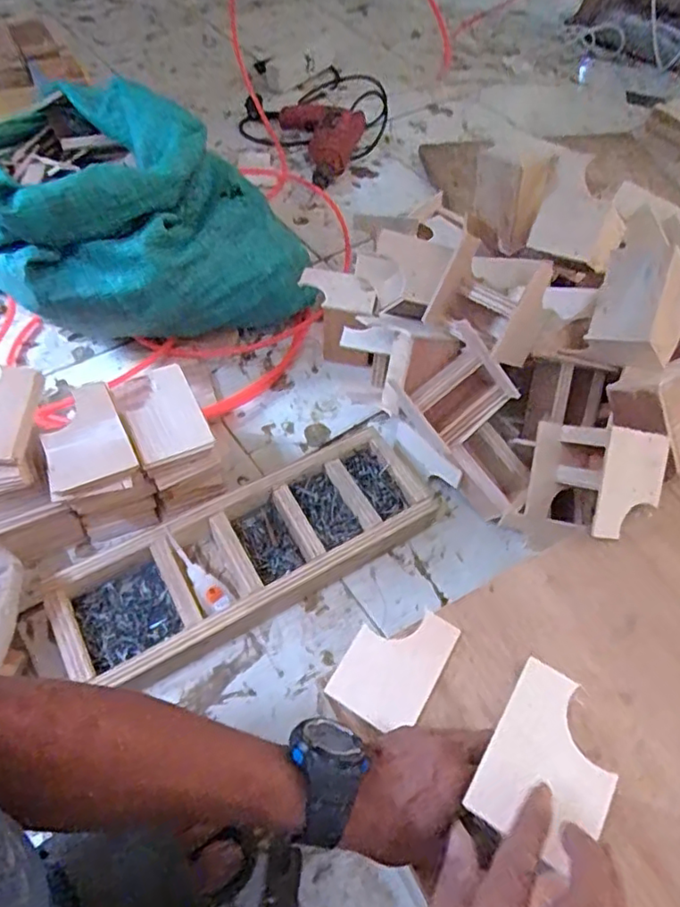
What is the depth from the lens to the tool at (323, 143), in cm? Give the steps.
Edges: (278, 123), (366, 123)
Physical size across the line of sight ≈ 16.2 cm
Size in pixels = 366 - 278 = 88 px
Focal length ≈ 590 px
Depth = focal length · physical size / size in pixels = 590 · 16.2 / 88 = 108.6 cm
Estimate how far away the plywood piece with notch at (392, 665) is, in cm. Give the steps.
Edges: (431, 612), (364, 721)
Physical size across the line of sight ≈ 10.3 cm
Size in pixels = √((431 - 364)² + (721 - 612)²) = 128 px
Depth = focal length · physical size / size in pixels = 590 · 10.3 / 128 = 47.5 cm
